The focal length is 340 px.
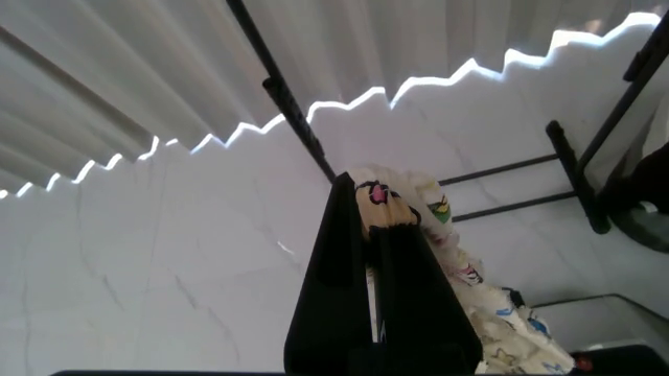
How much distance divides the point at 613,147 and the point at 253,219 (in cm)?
128.4

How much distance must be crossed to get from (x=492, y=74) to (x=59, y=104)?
173.5cm

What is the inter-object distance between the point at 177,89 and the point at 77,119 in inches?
19.51

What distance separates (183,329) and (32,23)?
3.651ft

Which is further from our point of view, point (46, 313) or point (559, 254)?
point (46, 313)

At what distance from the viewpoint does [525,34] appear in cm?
124.1

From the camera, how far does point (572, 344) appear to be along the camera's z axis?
0.695 m

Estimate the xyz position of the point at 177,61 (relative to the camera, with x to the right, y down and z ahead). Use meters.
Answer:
(-0.559, -0.464, 1.221)

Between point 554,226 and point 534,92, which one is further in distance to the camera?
point 534,92

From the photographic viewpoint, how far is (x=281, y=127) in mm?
1510

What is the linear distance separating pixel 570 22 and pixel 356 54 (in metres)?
0.789

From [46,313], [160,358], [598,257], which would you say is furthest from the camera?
[46,313]

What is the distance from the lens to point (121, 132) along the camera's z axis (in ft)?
5.001

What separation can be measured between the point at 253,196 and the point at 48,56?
0.845m

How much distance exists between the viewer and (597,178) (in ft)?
3.506

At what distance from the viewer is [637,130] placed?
1.088 m

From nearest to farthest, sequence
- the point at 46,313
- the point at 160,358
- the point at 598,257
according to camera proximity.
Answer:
1. the point at 598,257
2. the point at 160,358
3. the point at 46,313

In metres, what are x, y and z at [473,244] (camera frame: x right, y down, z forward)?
(0.456, 0.181, 1.094)

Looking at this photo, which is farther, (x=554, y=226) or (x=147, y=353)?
(x=147, y=353)

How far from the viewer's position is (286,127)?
150.2 centimetres

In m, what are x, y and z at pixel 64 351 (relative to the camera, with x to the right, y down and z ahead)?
(-1.061, 0.646, 1.333)

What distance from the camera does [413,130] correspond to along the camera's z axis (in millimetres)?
1338

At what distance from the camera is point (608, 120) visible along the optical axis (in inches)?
33.05
